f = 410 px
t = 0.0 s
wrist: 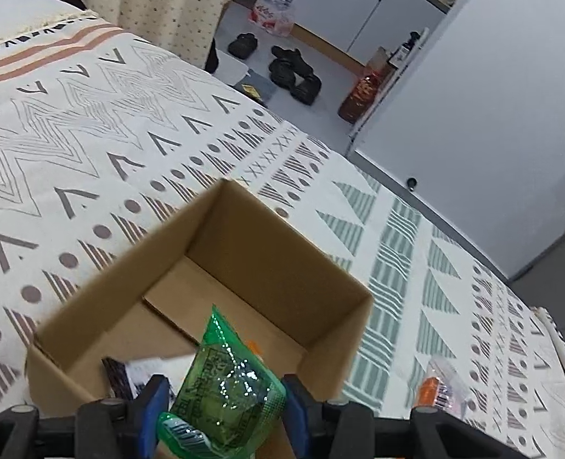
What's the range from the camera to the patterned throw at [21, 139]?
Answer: 36.7 centimetres
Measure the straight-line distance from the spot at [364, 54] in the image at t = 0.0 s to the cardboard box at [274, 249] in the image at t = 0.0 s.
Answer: 249.6 centimetres
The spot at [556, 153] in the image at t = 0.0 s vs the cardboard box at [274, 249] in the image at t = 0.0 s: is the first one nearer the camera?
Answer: nope
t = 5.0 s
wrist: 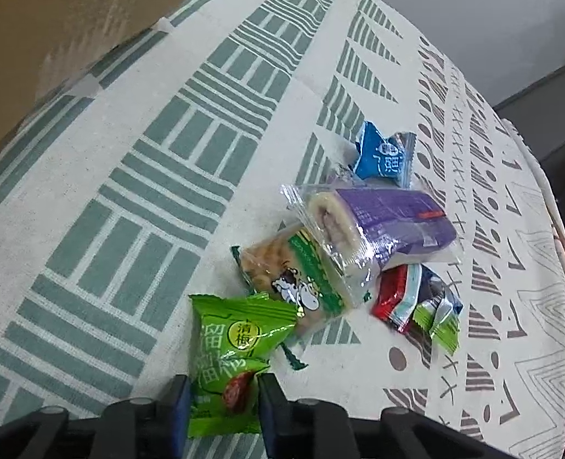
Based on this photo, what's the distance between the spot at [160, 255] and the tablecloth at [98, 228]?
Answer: 2.9 centimetres
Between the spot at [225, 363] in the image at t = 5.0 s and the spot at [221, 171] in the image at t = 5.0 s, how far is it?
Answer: 10.2 centimetres
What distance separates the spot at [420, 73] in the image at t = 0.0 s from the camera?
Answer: 136.5 centimetres
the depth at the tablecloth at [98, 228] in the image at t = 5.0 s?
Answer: 15.4 centimetres
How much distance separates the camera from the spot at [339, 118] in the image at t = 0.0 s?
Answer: 190.2 centimetres
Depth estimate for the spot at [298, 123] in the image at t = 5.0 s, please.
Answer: 26.0 centimetres
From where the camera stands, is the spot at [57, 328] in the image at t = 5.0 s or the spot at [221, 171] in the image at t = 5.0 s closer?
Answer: the spot at [57, 328] in the image at t = 5.0 s
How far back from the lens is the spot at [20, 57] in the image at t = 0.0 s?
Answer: 46.5 centimetres
